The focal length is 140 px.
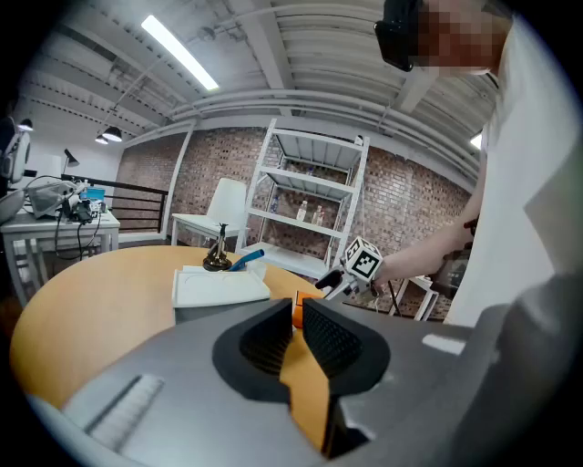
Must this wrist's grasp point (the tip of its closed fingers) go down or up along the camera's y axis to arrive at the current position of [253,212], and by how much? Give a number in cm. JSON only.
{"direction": "up", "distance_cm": 23.3}

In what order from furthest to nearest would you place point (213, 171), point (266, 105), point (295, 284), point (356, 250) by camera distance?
point (213, 171)
point (266, 105)
point (295, 284)
point (356, 250)

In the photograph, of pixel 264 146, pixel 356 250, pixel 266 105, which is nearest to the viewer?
pixel 356 250

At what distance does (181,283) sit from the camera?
0.843 ft

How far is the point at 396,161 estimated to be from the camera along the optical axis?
145.2 cm

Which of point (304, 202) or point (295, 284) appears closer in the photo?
point (295, 284)

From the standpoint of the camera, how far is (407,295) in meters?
1.474

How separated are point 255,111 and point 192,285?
245.7 centimetres

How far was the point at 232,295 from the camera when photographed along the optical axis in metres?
0.279

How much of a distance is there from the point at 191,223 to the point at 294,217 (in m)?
1.148

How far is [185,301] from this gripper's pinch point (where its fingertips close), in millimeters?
253

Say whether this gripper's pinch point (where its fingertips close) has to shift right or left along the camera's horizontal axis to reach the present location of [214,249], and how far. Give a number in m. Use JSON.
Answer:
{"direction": "left", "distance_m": 0.331}

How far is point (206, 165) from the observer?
6.160 ft

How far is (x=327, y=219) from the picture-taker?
1652 mm

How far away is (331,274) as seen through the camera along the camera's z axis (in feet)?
1.284

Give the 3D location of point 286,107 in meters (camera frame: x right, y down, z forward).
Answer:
(-0.087, -1.561, 1.369)

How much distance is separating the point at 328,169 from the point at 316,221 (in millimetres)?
765

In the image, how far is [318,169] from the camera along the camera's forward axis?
1620 mm

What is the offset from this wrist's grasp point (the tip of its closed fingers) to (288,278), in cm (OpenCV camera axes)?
(-3.2, 16.8, 52.3)

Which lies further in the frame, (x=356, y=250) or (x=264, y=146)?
(x=264, y=146)

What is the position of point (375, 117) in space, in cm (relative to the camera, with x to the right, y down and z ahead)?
(92.9, -130.0, 114.6)

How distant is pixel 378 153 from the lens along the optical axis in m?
1.486

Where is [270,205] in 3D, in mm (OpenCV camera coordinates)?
(-297, -337, 1716)

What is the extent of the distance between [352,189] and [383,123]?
1.098 metres

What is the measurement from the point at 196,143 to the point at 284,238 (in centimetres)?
231.1

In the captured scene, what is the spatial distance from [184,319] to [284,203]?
160.4cm
